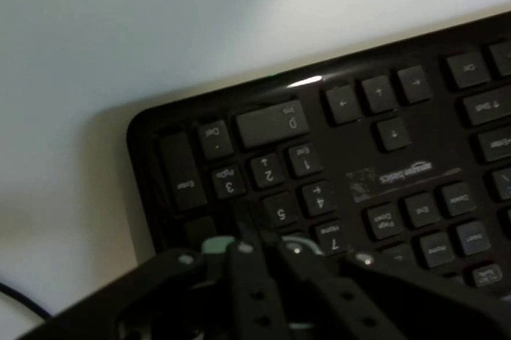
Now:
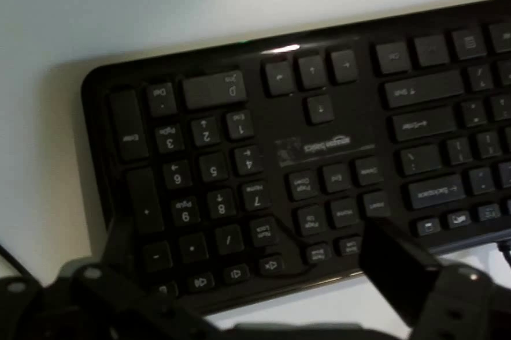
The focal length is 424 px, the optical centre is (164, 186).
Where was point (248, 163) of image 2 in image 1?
[319, 201]
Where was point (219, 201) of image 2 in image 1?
hidden
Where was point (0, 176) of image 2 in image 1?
[45, 238]
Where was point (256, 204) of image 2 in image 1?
[334, 248]
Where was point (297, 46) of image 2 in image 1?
[356, 68]
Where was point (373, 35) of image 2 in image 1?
[441, 47]
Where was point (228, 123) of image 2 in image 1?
[292, 159]
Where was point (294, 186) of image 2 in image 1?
[374, 223]
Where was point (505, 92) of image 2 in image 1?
out of view
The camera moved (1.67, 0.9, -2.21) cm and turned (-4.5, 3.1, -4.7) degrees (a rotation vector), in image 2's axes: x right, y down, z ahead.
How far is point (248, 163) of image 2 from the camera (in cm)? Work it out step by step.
Match in image 1: (319, 201)
Lens distortion: small
With the camera's turn undone = (319, 201) rotated by (4.5, -3.1, 4.7) degrees = (293, 179)
Parallax in x = 293 − 248 = 45 px
Pixels from centre = 293 − 164 = 129 px
Depth = (focal length × move right − pixels from centre × move ahead) ÷ parallax = (424 × 1.67 − 129 × (-2.21)) ÷ 45 = (708.08 − (-285.09)) ÷ 45 = 993.17 ÷ 45 = 22.1 cm
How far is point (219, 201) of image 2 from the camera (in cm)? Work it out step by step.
Match in image 1: hidden, so can't triangulate
Depth ≈ 21.9 cm
